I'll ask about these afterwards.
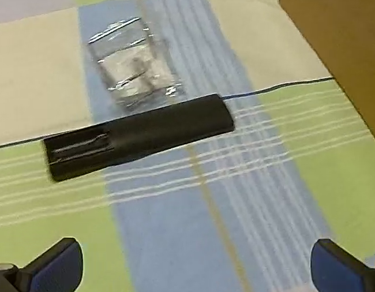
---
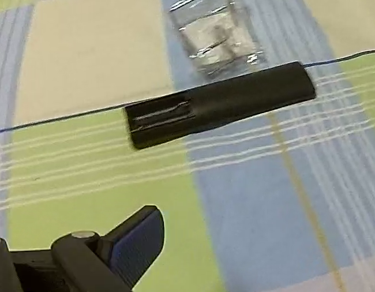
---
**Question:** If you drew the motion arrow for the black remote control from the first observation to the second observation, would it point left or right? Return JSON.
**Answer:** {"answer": "right"}

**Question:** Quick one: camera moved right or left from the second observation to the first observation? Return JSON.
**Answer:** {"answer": "right"}

